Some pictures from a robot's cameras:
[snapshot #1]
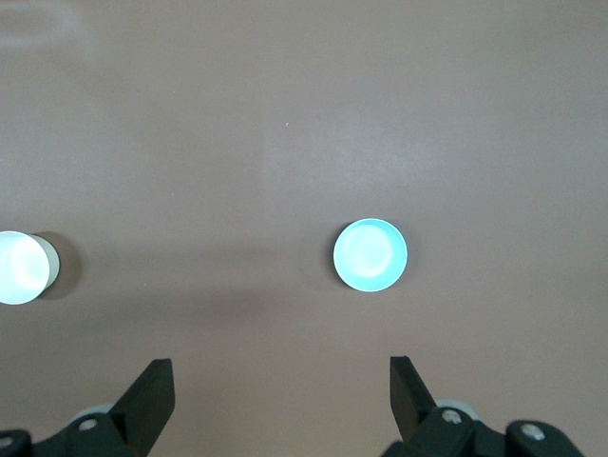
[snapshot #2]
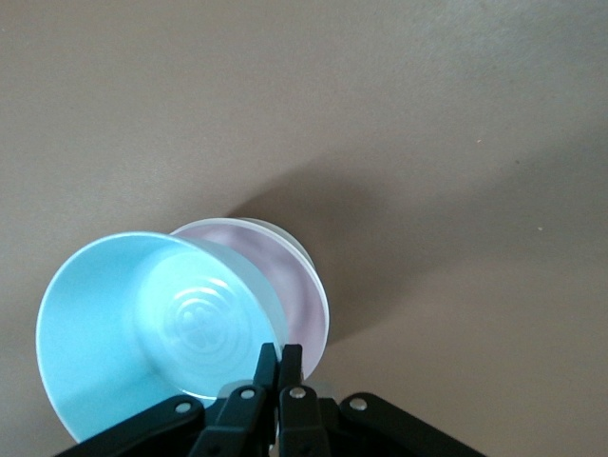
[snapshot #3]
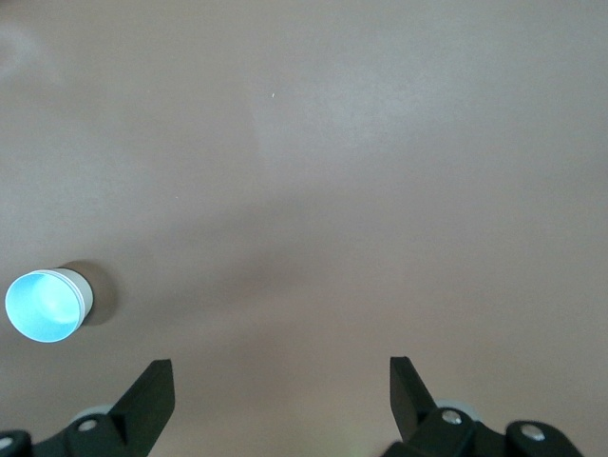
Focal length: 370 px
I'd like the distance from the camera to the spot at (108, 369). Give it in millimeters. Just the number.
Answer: 687
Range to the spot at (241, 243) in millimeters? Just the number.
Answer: 625
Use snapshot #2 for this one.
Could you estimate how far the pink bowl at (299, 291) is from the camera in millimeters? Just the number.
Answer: 232
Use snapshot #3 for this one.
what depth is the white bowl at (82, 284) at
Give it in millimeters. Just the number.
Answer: 622
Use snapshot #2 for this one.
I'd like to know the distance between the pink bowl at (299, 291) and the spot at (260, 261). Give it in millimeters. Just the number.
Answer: 31
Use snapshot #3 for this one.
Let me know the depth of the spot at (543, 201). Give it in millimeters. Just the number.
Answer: 592
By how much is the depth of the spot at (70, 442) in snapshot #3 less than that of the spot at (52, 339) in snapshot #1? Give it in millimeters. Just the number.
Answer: 559
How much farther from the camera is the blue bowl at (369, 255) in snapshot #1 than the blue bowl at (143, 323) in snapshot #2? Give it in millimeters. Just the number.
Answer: 433
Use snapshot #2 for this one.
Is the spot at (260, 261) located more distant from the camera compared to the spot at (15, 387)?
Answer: No.
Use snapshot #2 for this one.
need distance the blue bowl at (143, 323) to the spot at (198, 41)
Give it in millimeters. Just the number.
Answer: 171
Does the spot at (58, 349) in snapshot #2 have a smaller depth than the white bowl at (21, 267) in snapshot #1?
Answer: Yes.
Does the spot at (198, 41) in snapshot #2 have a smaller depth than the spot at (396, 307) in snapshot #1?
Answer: Yes.
